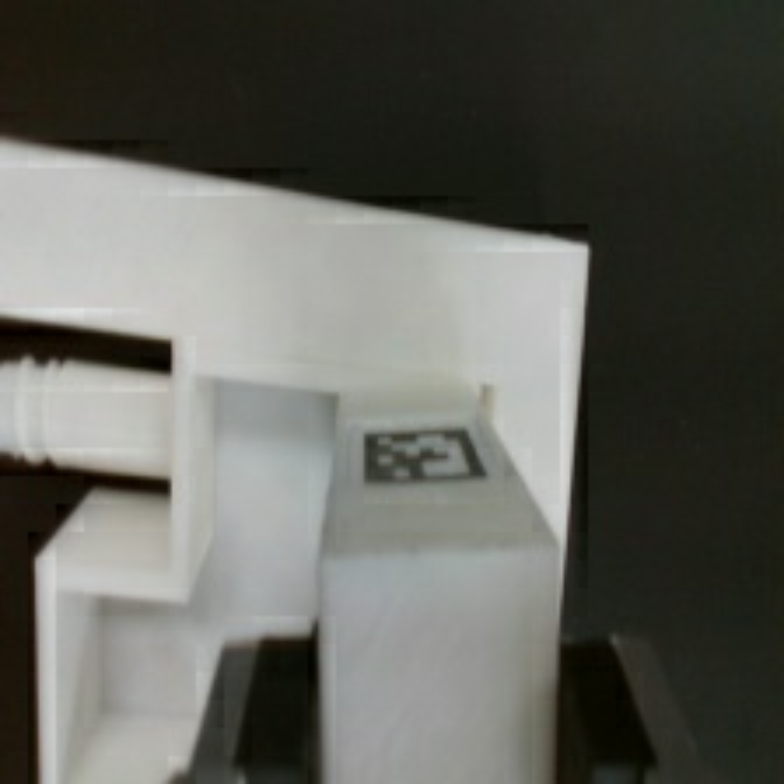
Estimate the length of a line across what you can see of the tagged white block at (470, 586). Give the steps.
Actual size ≈ 2.9 cm
Edge pixels: (323, 586), (558, 586)
Size in pixels = 558 − 323 = 235 px
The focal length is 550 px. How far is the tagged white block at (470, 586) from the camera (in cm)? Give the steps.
Distance = focal length × actual size / size in pixels = 550 × 2.9 / 235 = 6.8 cm
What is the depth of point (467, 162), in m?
0.15
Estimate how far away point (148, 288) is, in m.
0.12
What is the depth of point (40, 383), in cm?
13.3
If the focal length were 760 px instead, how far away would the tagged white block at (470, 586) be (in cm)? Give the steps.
Distance = focal length × actual size / size in pixels = 760 × 2.9 / 235 = 9.4 cm
